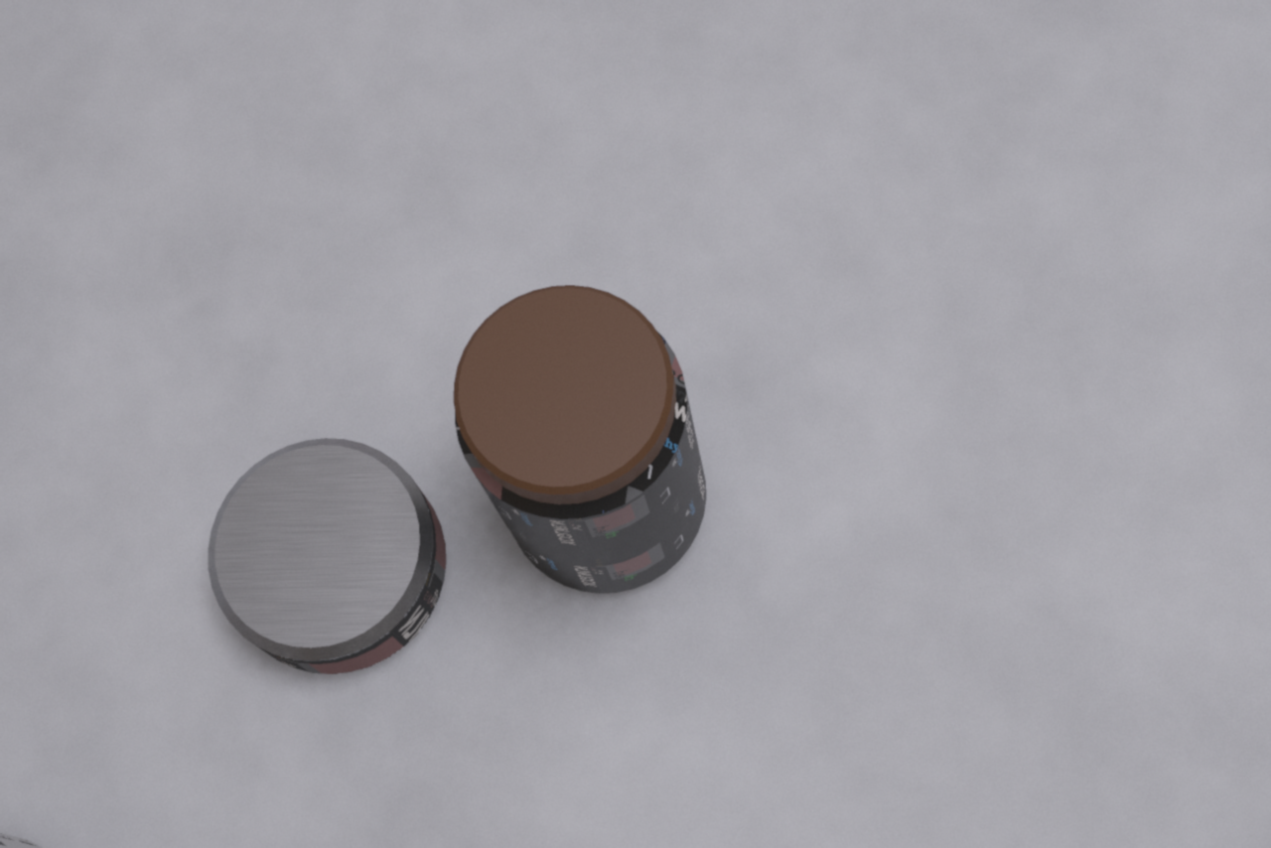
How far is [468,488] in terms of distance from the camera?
72.1 centimetres

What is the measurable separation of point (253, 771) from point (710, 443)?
8.36 inches

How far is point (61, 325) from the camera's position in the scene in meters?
0.760

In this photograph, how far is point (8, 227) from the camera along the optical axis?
0.777m

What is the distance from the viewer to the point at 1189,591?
68.2 cm

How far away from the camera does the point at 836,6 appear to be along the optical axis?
0.772m

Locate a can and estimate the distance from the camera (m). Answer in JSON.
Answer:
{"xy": [327, 556], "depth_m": 0.681}

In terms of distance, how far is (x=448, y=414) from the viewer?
2.400 ft

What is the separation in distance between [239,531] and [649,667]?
0.161 meters

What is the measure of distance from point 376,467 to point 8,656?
166 mm

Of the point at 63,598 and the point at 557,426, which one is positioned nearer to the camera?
the point at 557,426

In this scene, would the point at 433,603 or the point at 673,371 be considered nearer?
the point at 673,371

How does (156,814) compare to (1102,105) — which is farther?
(1102,105)

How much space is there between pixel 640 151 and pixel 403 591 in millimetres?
211

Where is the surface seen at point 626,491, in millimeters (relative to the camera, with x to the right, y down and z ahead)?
(-3, 22, 595)

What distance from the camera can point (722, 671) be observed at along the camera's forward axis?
0.689 meters

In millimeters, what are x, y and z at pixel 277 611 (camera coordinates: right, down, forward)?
(-131, 68, 677)

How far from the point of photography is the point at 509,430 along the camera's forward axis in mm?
587
